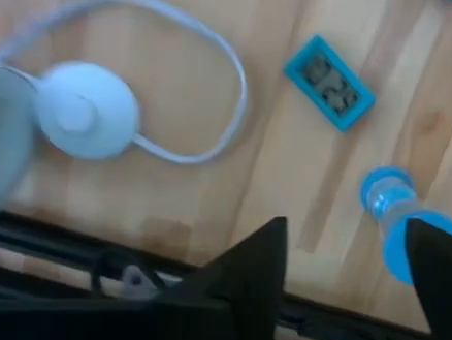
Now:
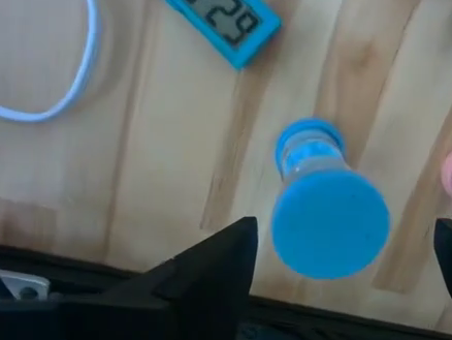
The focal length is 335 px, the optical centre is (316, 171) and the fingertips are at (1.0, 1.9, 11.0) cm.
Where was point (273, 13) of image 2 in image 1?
[370, 92]
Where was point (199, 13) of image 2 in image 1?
[318, 93]
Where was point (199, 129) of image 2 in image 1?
[305, 173]
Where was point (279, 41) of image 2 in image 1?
[371, 111]
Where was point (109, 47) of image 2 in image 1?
[250, 113]
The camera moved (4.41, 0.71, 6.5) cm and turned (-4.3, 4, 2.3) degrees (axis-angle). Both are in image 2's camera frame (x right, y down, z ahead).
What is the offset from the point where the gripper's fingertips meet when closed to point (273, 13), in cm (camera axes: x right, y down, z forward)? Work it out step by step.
In image 1: (370, 92)
Lens distortion: small
Without the rotation = (370, 92) rotated by (4.3, -4, -2.3) degrees = (343, 64)
Shift in x = 343 - 273 = 70 px
Pixels from centre = 343 - 316 = 27 px
Depth = (focal length * move right - pixels from centre * move ahead) / shift = (335 * 4.41 - 27 * 6.5) / 70 = (1477.35 - 175.5) / 70 = 1301.85 / 70 = 18.6 cm
Right of the camera = (x - centre x) * depth / focal length = (273 - 316) * 18.6 / 335 = -2.4 cm
Down from the camera = (y - centre y) * depth / focal length = (13 - 171) * 18.6 / 335 = -8.8 cm
From the fingertips = (right, down, depth) - fingertips = (-2.4, -8.8, 18.6) - (1.0, 1.9, 11.0) = (-3.4, -10.7, 7.6) cm
Between the fingers? no
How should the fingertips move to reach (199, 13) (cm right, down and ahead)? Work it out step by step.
In image 1: (318, 93)
Lens distortion: small
Without the rotation = (318, 93) rotated by (4.3, -4, -2.3) degrees = (291, 66)
Shift in x = 291 - 199 = 92 px
Pixels from centre = 291 - 316 = -25 px
Depth = (focal length * move right - pixels from centre * move ahead) / shift = (335 * 4.41 - (-25) * 6.5) / 92 = (1477.35 - (-162.5)) / 92 = 1639.85 / 92 = 17.8 cm
Right of the camera = (x - centre x) * depth / focal length = (199 - 316) * 17.8 / 335 = -6.2 cm
Down from the camera = (y - centre y) * depth / focal length = (13 - 171) * 17.8 / 335 = -8.4 cm
From the fingertips = (right, down, depth) - fingertips = (-6.2, -8.4, 17.8) - (1.0, 1.9, 11.0) = (-7.2, -10.3, 6.8) cm
Between the fingers? no
